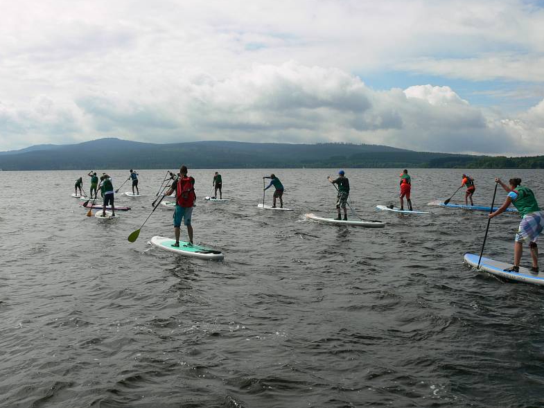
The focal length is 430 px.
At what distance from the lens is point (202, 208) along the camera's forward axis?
32856 millimetres

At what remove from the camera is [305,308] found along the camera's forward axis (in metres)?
9.64

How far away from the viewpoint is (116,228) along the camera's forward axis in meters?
22.0

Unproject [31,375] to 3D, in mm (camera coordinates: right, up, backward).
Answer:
(-3601, -2575, -6498)

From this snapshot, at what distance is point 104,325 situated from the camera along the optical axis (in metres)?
8.59

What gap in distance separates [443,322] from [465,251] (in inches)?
336

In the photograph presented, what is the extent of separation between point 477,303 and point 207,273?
7292mm

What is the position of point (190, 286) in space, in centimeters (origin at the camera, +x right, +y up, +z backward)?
(-216, -218, -1148)

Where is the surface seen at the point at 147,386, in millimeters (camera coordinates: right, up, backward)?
(-1785, -2619, -6205)

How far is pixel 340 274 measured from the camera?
12.8 m

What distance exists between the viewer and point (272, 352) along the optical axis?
24.1 ft

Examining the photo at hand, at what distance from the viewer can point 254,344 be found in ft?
25.2

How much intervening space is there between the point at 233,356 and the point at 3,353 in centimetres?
385

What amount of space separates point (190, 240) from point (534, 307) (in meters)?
11.0

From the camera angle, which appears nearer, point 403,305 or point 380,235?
point 403,305

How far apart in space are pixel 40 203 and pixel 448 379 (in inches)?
1614

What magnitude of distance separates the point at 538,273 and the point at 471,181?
841 inches

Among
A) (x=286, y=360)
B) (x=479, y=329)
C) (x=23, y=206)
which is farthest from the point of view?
(x=23, y=206)

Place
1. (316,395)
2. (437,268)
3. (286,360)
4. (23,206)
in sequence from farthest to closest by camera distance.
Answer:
1. (23,206)
2. (437,268)
3. (286,360)
4. (316,395)

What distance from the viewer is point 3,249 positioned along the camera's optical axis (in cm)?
1655

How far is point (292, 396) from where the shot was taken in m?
5.97

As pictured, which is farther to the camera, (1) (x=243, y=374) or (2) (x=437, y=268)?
(2) (x=437, y=268)
